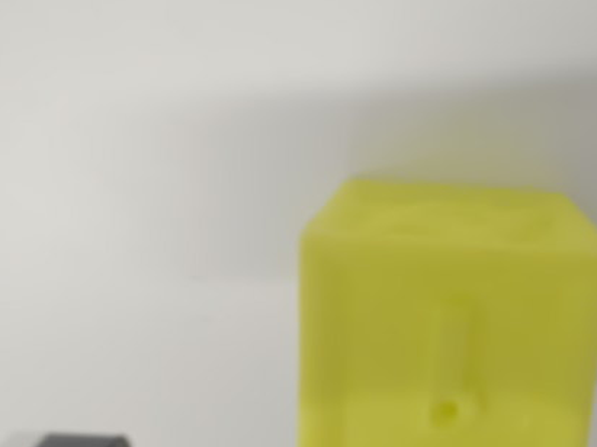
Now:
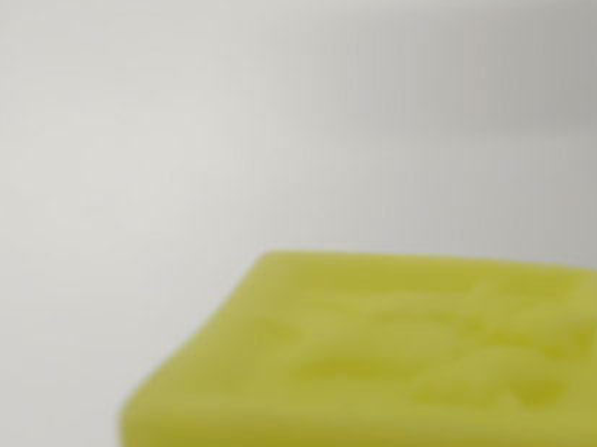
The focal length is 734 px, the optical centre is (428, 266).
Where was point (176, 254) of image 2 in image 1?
[39, 371]
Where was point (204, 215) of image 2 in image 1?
[80, 311]
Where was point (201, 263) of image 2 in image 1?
[79, 384]
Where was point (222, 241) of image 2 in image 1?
[112, 351]
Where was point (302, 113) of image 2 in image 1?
[236, 152]
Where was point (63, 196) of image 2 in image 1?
out of view
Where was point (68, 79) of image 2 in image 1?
out of view
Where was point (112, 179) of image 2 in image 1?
out of view
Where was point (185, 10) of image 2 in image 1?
out of view
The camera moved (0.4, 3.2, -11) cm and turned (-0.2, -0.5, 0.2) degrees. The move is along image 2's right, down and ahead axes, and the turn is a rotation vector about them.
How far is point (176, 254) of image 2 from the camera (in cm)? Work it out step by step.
In image 1: (39, 371)
Lens distortion: small
With the camera's turn undone = (39, 371) rotated by (0.2, 0.5, -0.2) degrees = (48, 369)
Disparity in x = 48 − 176 = -128 px
Pixels from centre = 48 − 428 = -380 px
Depth = (focal length × move right − pixels from centre × move ahead) / disparity = (734 × 0.4 − (-380) × (-11)) / (-128) = (293.6 − 4180) / (-128) = -3886.4 / (-128) = 30.4 cm
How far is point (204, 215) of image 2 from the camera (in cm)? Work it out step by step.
In image 1: (80, 311)
Lens distortion: small
With the camera's turn undone = (80, 311) rotated by (0.2, 0.5, -0.2) degrees = (88, 309)
Disparity in x = 88 − 204 = -116 px
Pixels from centre = 88 − 428 = -340 px
Depth = (focal length × move right − pixels from centre × move ahead) / disparity = (734 × 0.4 − (-340) × (-11)) / (-116) = (293.6 − 3740) / (-116) = -3446.4 / (-116) = 29.7 cm
